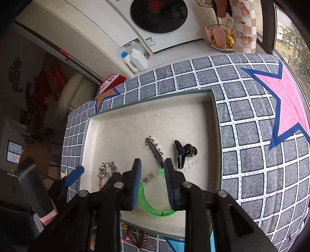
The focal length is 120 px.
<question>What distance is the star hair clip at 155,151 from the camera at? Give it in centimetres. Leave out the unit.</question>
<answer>19.0</answer>
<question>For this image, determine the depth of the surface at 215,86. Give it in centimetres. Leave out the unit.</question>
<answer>17.8</answer>
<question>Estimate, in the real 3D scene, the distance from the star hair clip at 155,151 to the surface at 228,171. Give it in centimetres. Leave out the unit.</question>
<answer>11.8</answer>
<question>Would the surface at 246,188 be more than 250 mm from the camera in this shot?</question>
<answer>No</answer>
